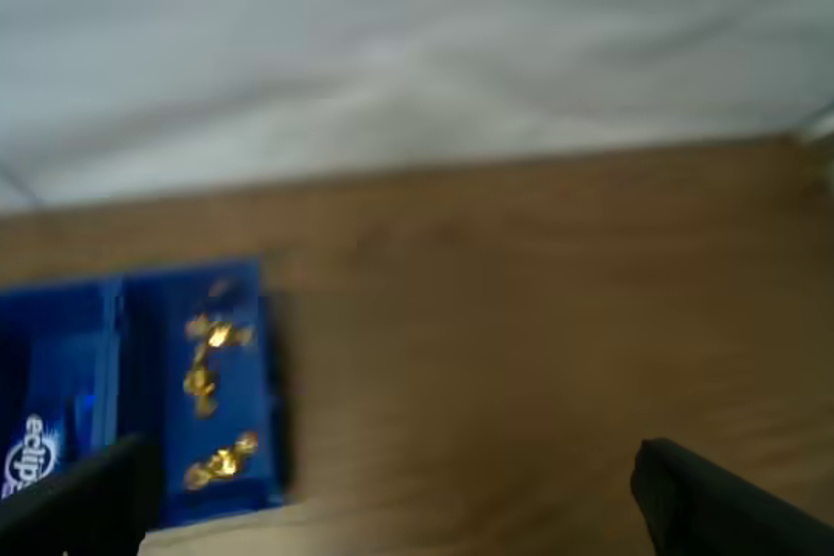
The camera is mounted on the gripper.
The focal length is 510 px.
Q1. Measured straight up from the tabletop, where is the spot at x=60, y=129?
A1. Its height is 0.093 m.

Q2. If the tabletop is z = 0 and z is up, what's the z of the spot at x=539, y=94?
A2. Its height is 0.088 m.

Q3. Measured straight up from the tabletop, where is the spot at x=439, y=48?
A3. Its height is 0.143 m.

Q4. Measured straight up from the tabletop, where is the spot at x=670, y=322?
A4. It's 0.000 m up.

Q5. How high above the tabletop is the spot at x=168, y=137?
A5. It's 0.075 m up.

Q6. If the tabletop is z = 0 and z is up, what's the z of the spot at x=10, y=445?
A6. Its height is 0.020 m.

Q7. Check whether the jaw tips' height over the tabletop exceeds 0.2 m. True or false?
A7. true

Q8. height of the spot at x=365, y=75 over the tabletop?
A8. It's 0.122 m up.

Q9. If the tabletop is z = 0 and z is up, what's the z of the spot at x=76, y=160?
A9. Its height is 0.058 m.

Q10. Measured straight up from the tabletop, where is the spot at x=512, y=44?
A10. It's 0.142 m up.

